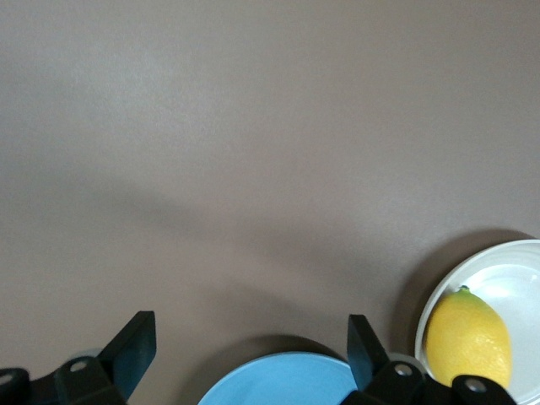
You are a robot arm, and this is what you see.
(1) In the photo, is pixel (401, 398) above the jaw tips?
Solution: no
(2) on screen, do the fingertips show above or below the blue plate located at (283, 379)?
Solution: above
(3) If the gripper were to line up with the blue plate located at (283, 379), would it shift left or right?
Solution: right
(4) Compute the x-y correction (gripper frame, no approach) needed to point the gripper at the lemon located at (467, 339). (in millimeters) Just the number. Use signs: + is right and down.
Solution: (163, 50)
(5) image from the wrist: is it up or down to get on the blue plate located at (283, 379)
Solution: down
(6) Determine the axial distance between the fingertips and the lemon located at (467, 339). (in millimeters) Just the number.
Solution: 86
